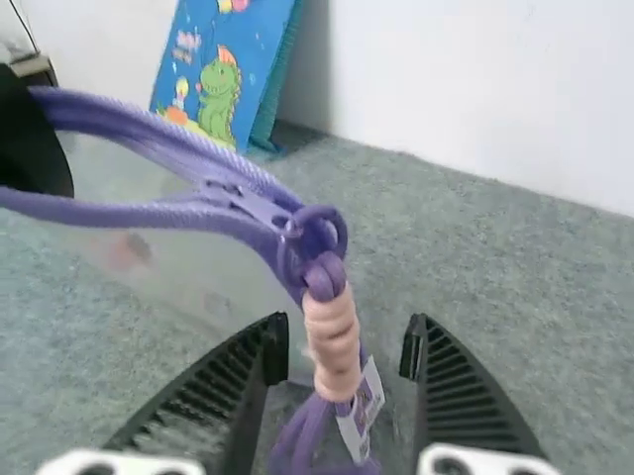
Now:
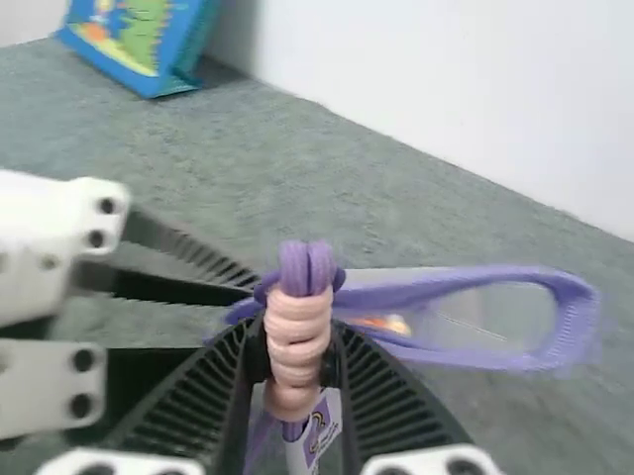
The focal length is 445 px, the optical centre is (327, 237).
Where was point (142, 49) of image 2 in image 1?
[221, 125]
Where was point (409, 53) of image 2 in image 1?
[510, 83]
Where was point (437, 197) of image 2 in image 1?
[571, 248]
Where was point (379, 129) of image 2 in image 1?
[482, 171]
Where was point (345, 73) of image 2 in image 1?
[434, 116]
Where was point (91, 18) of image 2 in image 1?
[174, 101]
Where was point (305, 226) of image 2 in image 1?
[410, 302]
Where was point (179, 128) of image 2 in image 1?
hidden
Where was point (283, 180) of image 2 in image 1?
[378, 247]
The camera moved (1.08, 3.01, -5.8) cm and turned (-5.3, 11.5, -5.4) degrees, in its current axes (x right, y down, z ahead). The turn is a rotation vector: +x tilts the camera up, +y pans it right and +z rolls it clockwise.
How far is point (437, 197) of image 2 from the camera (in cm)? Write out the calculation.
In image 1: (571, 248)
Lens distortion: small
Corrected for the turn = (571, 248) rotated by (5.3, -11.5, 5.4) degrees = (465, 225)
Parallax in x = 465 − 437 = 28 px
Pixels from centre = 465 − 327 = 138 px
Depth = (focal length × move right − pixels from centre × move ahead) ÷ parallax = (445 × 1.08 − 138 × (-5.8)) ÷ 28 = (480.6 − (-800.4)) ÷ 28 = 1281 ÷ 28 = 45.8 cm
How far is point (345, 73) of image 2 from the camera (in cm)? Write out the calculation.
In image 1: (434, 116)
Lens distortion: small
Corrected for the turn = (434, 116) rotated by (5.3, -11.5, 5.4) degrees = (357, 81)
Parallax in x = 357 − 345 = 12 px
Pixels from centre = 357 − 327 = 30 px
Depth = (focal length × move right − pixels from centre × move ahead) ÷ parallax = (445 × 1.08 − 30 × (-5.8)) ÷ 12 = (480.6 − (-174)) ÷ 12 = 654.6 ÷ 12 = 54.6 cm
